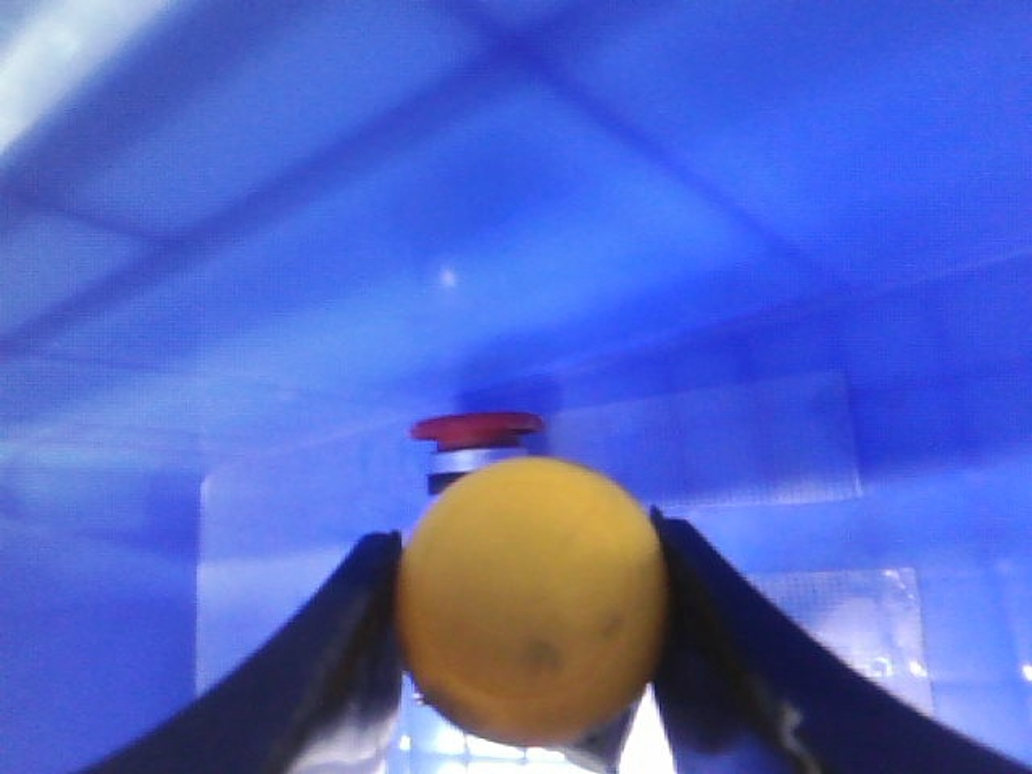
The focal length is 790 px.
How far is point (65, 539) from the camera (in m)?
0.294
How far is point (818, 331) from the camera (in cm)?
19.2
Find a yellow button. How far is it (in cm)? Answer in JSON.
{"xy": [532, 605], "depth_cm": 10.1}
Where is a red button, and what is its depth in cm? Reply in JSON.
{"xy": [476, 431], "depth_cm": 21.2}
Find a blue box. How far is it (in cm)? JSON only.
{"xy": [726, 212], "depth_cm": 14.2}
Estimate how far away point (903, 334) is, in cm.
18.1
